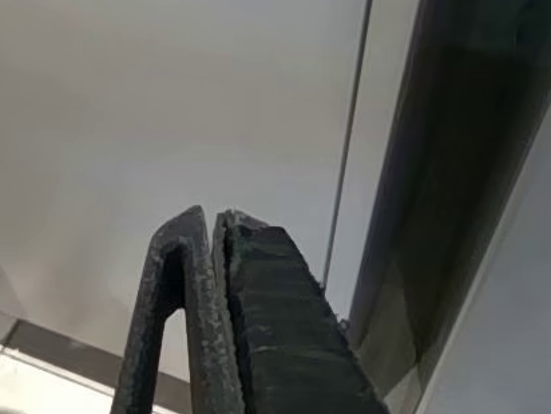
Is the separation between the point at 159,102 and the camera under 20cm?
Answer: No.
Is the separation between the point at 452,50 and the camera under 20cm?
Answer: No.
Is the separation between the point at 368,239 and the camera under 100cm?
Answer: Yes.
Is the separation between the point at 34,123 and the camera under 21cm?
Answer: No.
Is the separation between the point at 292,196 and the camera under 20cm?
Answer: No.
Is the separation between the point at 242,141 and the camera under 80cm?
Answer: Yes.
